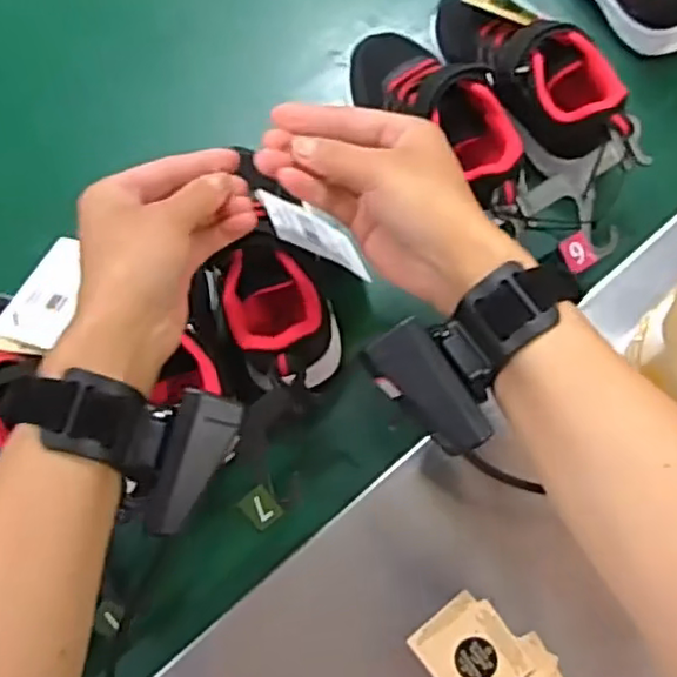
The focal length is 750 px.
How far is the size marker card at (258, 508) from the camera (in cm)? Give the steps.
Endpoints: (249, 491), (274, 523)
Physical span ~ 2.3 cm
Span in pixels = sqrt((274 - 249)**2 + (523 - 491)**2) = 41 px
Distance = focal length * physical span / span in pixels = 750 * 2.3 / 41 = 42.1 cm
